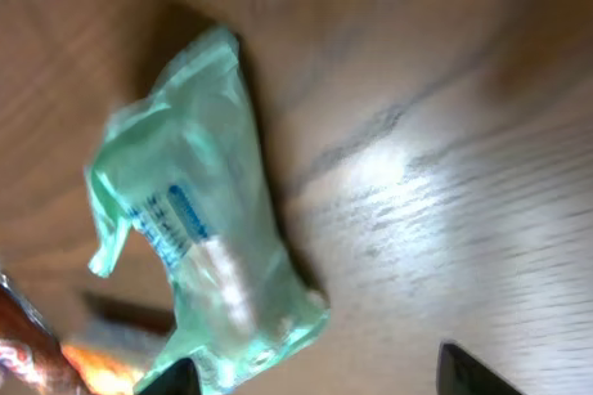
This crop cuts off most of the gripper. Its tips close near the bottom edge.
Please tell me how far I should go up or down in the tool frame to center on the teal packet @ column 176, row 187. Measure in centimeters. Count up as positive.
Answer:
3.0
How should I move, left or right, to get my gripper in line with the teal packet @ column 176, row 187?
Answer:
left
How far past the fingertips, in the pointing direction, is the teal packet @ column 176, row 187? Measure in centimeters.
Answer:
4.8
